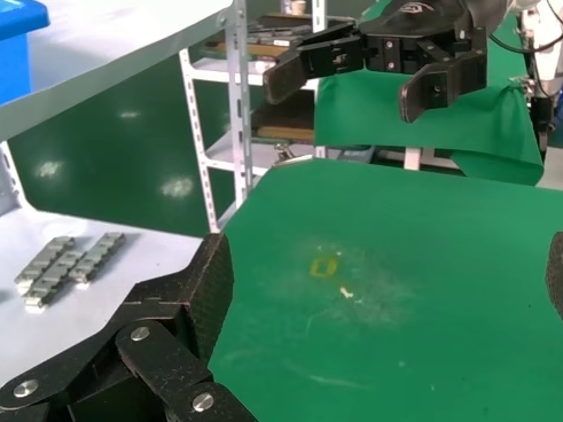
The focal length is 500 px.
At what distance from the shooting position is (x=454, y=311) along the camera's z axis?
2.024 feet

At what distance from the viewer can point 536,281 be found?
65.8 centimetres

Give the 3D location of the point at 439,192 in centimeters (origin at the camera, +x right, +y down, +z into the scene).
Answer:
(28.1, -3.4, 85.6)

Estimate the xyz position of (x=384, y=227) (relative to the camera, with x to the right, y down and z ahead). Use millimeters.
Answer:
(164, 26, 772)

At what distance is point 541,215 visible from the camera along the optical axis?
2.603ft

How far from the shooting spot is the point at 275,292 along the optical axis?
0.658 metres

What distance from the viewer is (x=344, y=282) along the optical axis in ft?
2.201

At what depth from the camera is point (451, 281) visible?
2.178 ft

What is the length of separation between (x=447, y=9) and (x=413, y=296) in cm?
37.8

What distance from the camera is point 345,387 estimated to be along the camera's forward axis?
0.531 m

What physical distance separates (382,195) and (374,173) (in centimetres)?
7.6

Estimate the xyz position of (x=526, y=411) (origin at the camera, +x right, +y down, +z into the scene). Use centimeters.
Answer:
(25.8, 21.2, 49.2)

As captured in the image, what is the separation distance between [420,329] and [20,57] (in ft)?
1.593

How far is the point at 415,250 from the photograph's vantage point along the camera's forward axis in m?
0.723

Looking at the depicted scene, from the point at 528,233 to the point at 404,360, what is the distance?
34.9cm

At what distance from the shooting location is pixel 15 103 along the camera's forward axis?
390 millimetres

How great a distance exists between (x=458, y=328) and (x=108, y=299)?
1.537ft

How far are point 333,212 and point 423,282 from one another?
20.5 centimetres
